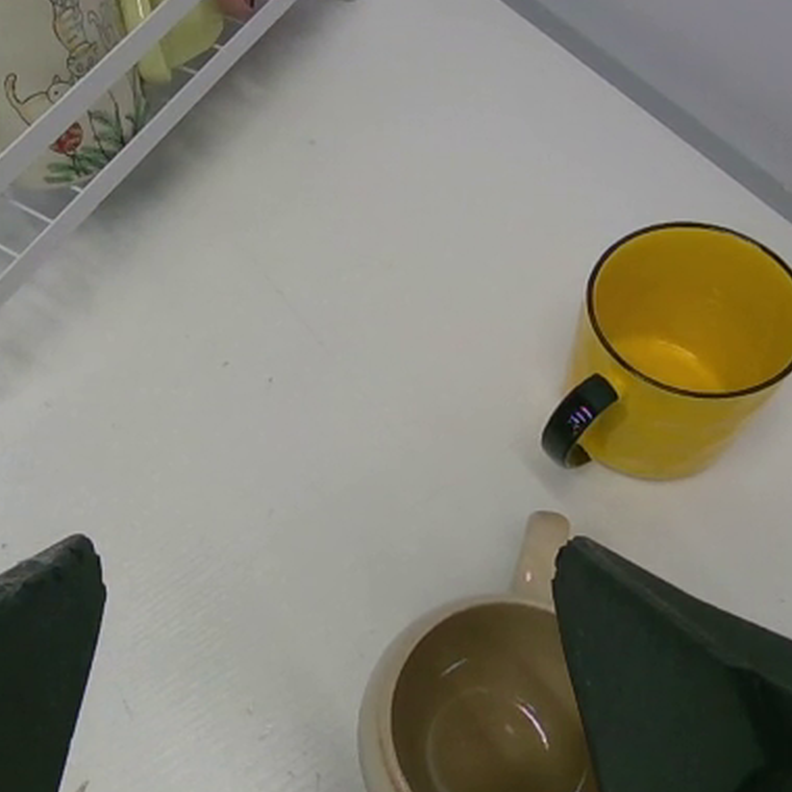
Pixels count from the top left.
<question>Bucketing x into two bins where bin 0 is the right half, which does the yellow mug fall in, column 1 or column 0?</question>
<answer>column 0</answer>
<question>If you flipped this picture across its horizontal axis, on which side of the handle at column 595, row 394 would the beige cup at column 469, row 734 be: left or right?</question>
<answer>left</answer>
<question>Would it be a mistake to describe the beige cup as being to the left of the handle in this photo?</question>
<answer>no</answer>
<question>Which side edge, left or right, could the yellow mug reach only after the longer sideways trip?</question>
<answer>left</answer>
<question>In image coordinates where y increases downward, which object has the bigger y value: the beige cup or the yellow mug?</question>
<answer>the beige cup</answer>
